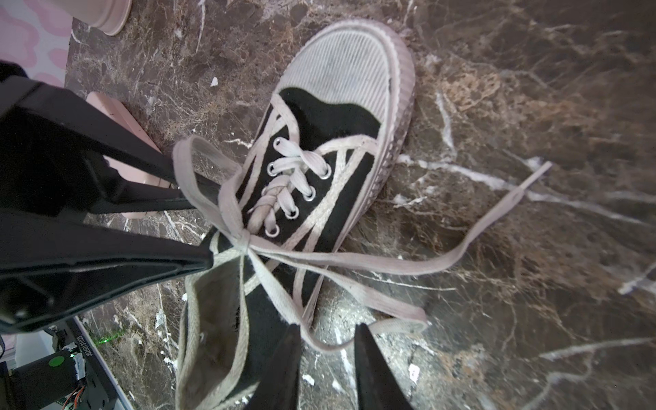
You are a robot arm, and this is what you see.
What translation, sideways and vertical only, points the jaws at the shoe at pixel (295, 198)? In inches, please. Positive means right and down.
[-0.7, -1.1]
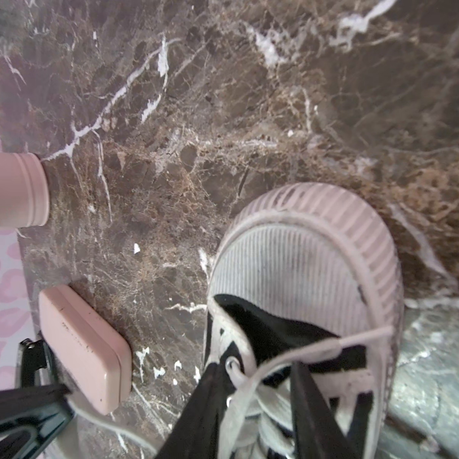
What translation, sideways and vertical only, points the jaws at the shoe at pixel (306, 281)? In inches, please. Positive means right and down.
[0.8, -1.2]
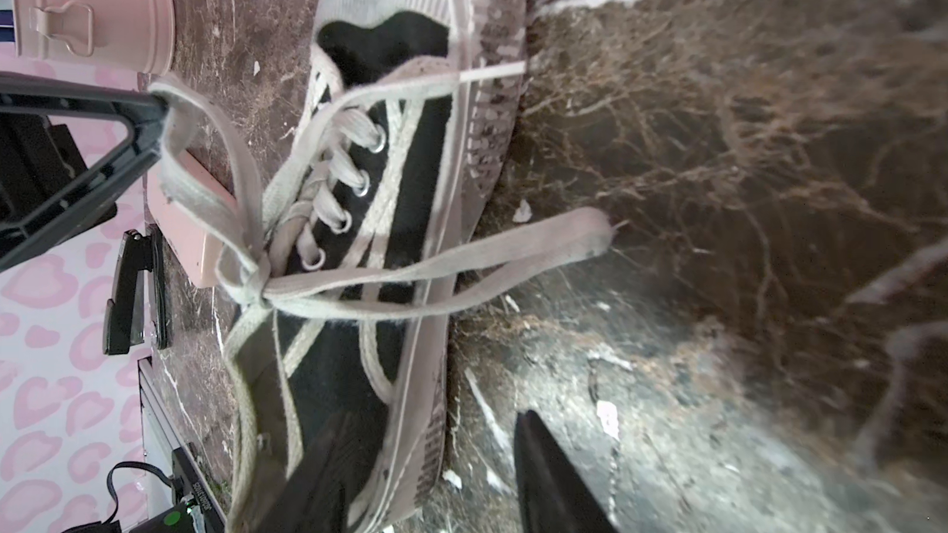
What translation, sideways and vertical only, points the jaws at the shoe at pixel (349, 249)? In inches, please. Positive means right and down.
[-1.0, -0.7]
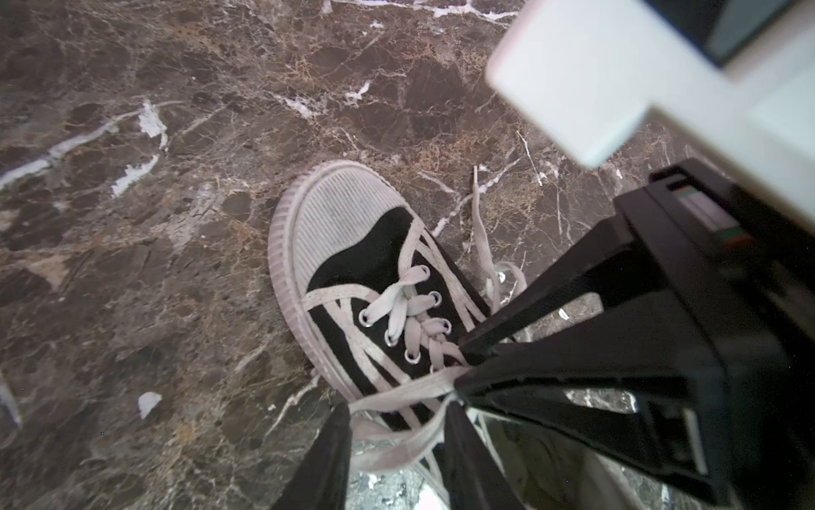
What translation, sideways and vertical only, points the jaws at the shoe at pixel (377, 301)? In inches, please. Count right and down as positive.
[-0.3, 0.0]
